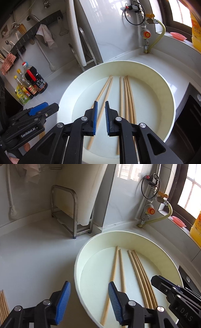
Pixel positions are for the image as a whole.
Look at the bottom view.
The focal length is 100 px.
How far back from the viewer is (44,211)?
412mm

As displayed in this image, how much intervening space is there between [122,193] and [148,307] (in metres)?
0.363

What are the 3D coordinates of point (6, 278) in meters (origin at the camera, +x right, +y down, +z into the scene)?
(-0.266, 0.083, 0.179)

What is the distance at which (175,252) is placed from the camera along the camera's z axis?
1.453 ft

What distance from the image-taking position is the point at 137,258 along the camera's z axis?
0.305m

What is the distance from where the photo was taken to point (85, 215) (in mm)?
282

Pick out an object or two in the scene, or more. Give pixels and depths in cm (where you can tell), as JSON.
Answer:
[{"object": "basin", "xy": [85, 249], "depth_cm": 22.1}, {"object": "metal rack", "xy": [73, 213], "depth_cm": 29.5}, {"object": "pink dish", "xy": [178, 221]}]

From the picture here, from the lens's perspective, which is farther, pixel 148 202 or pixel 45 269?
pixel 148 202

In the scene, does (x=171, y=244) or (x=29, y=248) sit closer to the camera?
(x=29, y=248)

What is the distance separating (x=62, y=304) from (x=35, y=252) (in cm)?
26.8

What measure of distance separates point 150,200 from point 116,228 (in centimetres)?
24.2

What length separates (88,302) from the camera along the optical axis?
0.593 ft

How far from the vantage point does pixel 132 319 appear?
55 mm

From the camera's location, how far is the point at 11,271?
201 mm

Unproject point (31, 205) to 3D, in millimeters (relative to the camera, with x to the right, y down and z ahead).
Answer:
(-300, -196, 351)

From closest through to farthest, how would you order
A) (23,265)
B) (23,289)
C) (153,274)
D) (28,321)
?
(28,321) → (23,289) → (23,265) → (153,274)

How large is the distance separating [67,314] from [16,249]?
28.1cm

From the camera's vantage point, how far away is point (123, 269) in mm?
260
